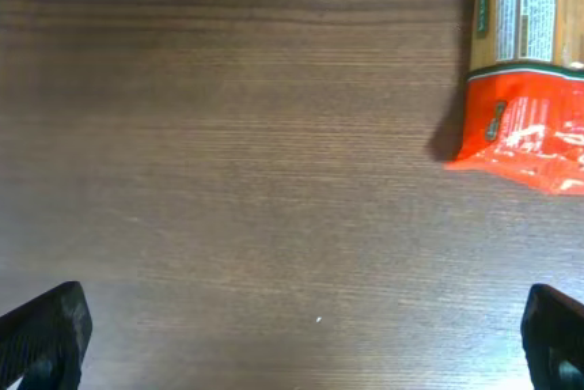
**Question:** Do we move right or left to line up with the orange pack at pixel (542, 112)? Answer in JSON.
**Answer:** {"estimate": "right"}

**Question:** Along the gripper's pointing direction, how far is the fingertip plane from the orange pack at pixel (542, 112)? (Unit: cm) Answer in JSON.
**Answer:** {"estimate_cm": 15.8}

